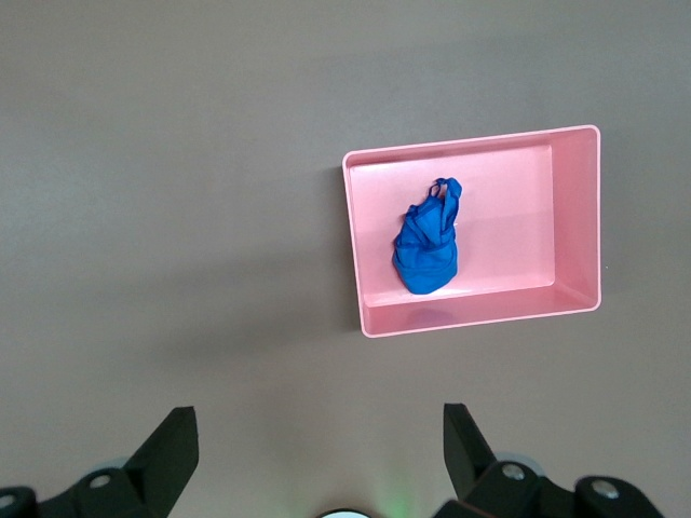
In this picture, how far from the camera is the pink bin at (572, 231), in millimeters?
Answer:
579 mm
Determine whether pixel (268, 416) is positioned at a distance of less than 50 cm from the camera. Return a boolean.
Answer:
false
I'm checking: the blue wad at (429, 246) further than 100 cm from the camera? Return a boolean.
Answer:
false
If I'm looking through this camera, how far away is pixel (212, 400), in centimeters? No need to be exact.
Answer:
67 cm
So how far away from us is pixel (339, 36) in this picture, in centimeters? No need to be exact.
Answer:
57 cm
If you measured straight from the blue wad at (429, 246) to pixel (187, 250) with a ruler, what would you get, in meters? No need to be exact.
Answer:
0.35 m
